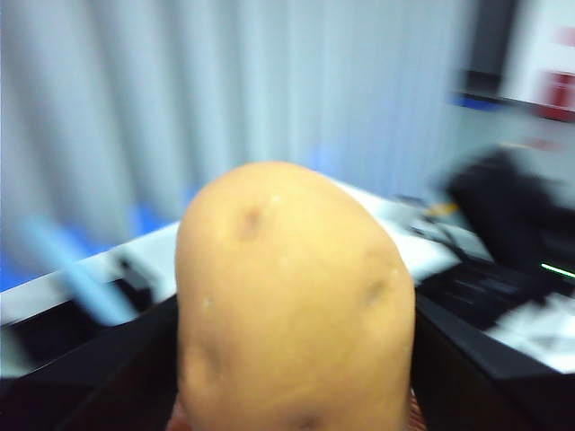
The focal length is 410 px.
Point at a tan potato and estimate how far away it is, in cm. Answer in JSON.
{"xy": [292, 301], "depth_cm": 8.1}
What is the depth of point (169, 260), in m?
0.794
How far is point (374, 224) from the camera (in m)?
0.098
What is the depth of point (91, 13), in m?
0.652
